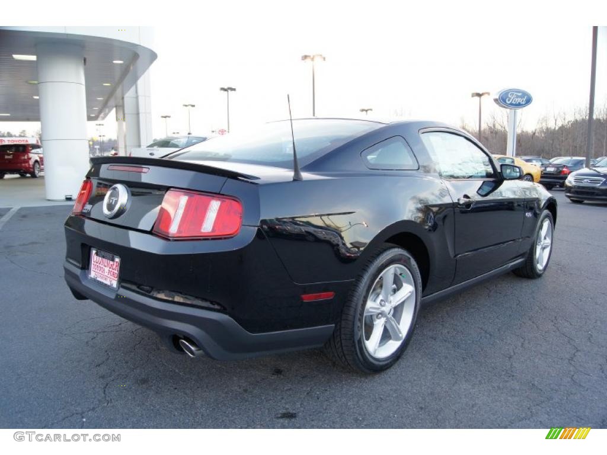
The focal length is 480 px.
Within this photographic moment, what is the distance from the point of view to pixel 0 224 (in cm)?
851

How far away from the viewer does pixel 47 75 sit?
11.8 meters

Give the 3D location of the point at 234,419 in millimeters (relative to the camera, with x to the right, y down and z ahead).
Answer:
(-341, 949, 2391)

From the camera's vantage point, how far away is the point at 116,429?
2.29 metres

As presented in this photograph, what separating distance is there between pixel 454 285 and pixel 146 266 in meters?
2.20

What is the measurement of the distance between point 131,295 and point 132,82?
1862cm

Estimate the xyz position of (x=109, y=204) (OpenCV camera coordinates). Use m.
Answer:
(-1.07, -0.13, 2.69)

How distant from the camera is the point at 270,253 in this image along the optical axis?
2281mm

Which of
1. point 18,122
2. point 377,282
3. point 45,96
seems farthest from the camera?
point 18,122

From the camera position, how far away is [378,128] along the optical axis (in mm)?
3139

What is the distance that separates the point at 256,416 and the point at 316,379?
51 centimetres

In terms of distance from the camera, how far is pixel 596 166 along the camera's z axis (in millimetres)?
14367

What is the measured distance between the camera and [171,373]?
2.86 m

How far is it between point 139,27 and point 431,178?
10.9 m

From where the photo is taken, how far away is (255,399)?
2586 millimetres

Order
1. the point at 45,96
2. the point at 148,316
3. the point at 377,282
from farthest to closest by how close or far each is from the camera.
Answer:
1. the point at 45,96
2. the point at 377,282
3. the point at 148,316

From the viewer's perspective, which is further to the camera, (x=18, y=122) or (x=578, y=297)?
(x=18, y=122)

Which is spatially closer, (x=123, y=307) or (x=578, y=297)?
(x=123, y=307)

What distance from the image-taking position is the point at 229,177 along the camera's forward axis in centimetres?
232

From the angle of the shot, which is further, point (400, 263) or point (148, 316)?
point (400, 263)

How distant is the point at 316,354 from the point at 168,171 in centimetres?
153

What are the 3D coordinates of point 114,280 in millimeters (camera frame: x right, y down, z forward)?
(-1000, 280, 2559)

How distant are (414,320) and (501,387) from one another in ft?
2.00
